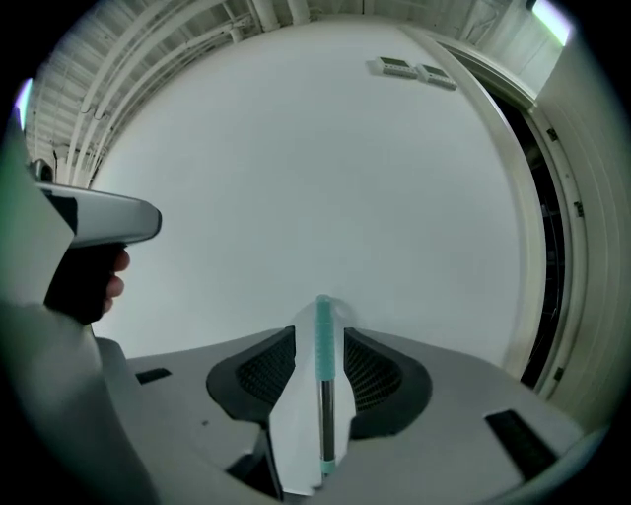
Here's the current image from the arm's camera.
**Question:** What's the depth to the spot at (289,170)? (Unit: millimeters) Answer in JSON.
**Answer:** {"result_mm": 196}

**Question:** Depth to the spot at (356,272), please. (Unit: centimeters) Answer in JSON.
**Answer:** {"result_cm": 17.3}

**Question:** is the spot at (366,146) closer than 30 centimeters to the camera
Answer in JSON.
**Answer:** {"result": true}

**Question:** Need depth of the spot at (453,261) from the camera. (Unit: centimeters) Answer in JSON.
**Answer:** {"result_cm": 16.5}

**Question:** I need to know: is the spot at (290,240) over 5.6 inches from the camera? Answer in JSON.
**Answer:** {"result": true}

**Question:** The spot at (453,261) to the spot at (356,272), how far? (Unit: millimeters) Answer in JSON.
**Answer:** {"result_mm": 143}

